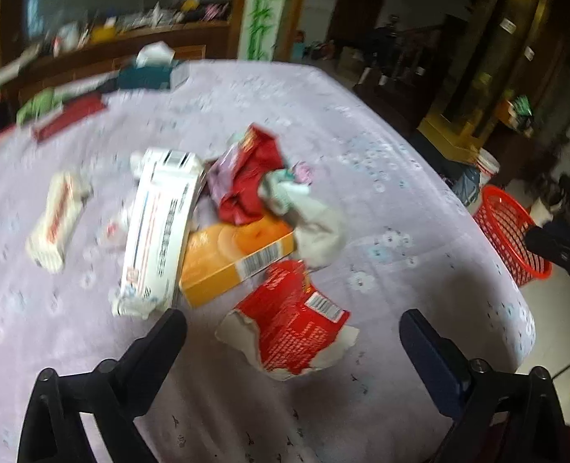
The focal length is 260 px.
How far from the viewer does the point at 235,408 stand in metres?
0.142

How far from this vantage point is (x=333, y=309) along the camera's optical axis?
0.678 feet

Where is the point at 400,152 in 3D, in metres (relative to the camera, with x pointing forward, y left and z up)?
(0.406, -0.202, 0.140)

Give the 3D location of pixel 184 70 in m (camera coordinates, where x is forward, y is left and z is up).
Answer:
(0.461, 0.227, 0.362)

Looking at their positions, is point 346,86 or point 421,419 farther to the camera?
point 346,86

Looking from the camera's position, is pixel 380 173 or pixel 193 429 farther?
pixel 380 173

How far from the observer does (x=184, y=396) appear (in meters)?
0.141

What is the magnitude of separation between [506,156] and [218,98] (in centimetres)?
271.0

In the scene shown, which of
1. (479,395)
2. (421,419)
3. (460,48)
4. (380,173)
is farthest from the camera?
(460,48)

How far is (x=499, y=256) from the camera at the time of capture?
28.7 cm

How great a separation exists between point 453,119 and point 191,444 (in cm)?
230.3

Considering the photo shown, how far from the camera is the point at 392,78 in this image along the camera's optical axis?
2725 mm

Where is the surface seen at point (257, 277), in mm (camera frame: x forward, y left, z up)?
(216, 24, -39)

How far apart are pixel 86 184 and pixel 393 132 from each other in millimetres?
531

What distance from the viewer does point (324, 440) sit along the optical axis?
0.134m

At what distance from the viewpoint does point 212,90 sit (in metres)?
0.467

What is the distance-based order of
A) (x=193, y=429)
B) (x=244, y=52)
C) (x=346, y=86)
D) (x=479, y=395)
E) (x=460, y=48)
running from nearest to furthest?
(x=479, y=395)
(x=193, y=429)
(x=244, y=52)
(x=460, y=48)
(x=346, y=86)

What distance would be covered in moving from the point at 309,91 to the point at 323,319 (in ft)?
1.709

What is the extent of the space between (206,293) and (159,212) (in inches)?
2.84

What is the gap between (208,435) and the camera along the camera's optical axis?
0.407 ft

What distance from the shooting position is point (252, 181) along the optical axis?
20.6 cm

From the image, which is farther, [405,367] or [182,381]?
[405,367]

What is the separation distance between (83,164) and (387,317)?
0.423m
